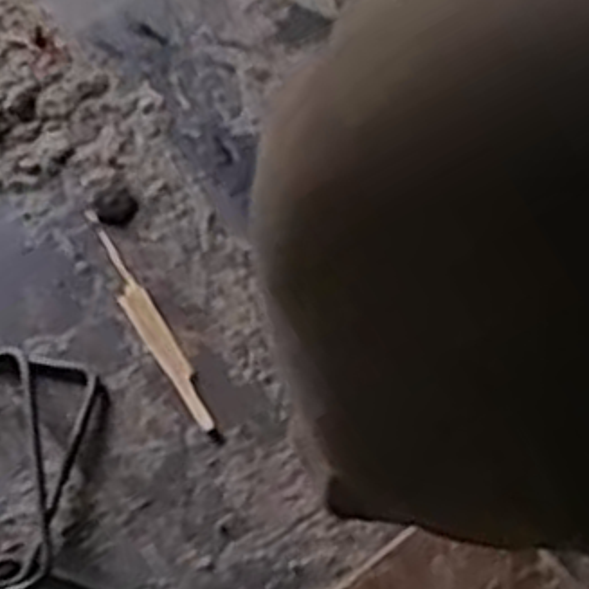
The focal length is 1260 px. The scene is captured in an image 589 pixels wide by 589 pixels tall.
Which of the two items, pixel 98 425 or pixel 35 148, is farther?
pixel 35 148

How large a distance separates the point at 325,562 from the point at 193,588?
0.194ft

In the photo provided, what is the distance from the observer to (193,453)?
59.9 centimetres

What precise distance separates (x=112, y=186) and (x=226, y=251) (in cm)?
7.4

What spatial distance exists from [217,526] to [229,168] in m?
0.206

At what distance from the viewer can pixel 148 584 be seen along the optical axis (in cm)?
56.6

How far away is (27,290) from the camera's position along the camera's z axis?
0.655 meters

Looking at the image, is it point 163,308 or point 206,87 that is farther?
point 206,87

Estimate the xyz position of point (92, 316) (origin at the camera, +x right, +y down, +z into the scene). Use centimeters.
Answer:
(-9.9, 1.1, 64.6)

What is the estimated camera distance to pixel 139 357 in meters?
0.630

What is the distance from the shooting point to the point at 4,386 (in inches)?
24.58

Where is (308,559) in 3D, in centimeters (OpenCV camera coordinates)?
(0.6, 11.9, 56.6)

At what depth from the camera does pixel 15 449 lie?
23.97 inches

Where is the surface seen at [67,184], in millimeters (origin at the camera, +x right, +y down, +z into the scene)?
(-118, -57, 689)

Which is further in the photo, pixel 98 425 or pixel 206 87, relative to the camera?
pixel 206 87

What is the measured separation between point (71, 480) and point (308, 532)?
0.113 metres

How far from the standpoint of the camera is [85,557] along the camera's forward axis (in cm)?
57.3

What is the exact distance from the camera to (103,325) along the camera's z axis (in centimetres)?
64.2

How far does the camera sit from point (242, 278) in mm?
651

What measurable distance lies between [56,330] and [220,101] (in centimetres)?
16.3

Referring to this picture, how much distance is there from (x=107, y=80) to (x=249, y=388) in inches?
8.45
